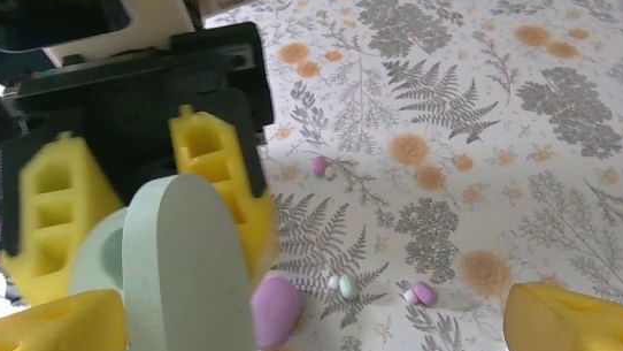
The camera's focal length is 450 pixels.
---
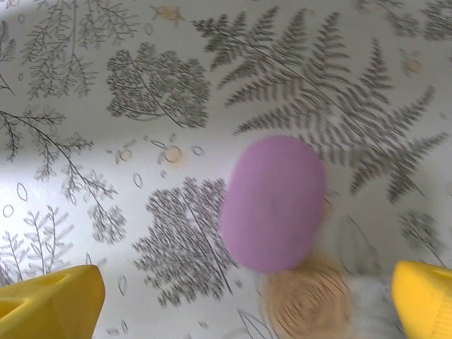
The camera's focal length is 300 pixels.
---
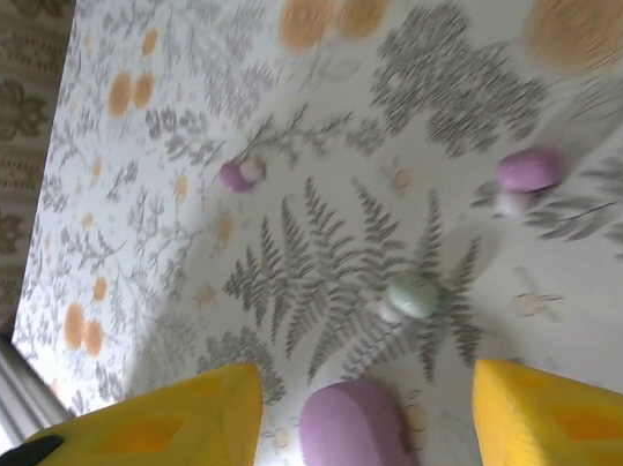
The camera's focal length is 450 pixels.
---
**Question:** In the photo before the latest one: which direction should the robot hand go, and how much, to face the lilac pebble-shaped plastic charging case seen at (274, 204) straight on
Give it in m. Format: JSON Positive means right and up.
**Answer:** {"right_m": 0.011, "up_m": 0.007}

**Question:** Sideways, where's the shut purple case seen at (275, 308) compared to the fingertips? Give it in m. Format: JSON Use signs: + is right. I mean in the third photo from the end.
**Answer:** {"right_m": -0.028}

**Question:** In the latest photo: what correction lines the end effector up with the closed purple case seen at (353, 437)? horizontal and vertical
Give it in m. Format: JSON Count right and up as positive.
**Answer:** {"right_m": -0.004, "up_m": -0.076}

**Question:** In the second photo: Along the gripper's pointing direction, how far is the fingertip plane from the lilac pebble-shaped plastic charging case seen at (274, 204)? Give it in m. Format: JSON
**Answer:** {"result_m": 0.032}

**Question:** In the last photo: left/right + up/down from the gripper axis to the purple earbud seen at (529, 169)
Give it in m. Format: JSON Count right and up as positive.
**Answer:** {"right_m": 0.056, "up_m": 0.021}

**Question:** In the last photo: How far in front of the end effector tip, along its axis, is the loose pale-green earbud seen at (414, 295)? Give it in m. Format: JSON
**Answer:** {"result_m": 0.075}

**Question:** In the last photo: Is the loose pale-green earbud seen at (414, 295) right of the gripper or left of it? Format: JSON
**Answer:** {"result": "right"}

